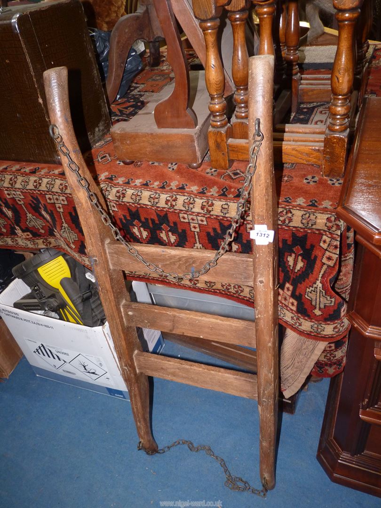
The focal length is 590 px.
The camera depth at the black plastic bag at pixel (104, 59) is 2.0 meters.
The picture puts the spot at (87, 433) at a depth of 1.8 meters.
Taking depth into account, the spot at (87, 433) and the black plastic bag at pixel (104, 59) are 1.2 meters apart.
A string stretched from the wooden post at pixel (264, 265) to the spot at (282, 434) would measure 0.7 meters.
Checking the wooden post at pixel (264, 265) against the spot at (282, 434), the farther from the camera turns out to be the spot at (282, 434).
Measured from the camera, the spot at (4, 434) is 1.8 meters away.
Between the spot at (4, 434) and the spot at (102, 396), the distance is 0.3 meters.
